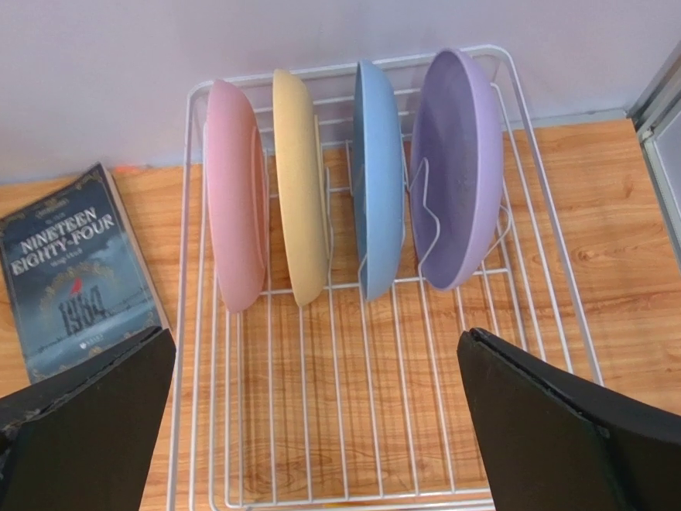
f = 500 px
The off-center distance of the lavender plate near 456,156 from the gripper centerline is 4 inches to the right.
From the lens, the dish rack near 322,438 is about 18 inches away.
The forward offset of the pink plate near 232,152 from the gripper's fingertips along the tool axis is 8 inches.
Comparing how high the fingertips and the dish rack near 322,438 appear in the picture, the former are higher.
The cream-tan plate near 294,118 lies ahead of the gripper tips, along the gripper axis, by 9 inches.
